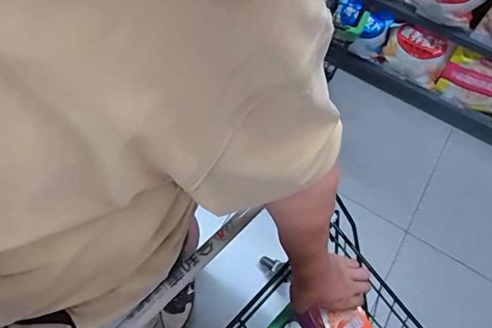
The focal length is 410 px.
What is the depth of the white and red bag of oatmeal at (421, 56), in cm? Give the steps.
Edges: (386, 37), (445, 65)
Real span ~ 27.5 cm
Apparent span = sqrt((445 - 386)**2 + (65 - 37)**2) = 65 px
Distance from the camera = focal length * real span / apparent span = 410 * 27.5 / 65 = 173.5 cm
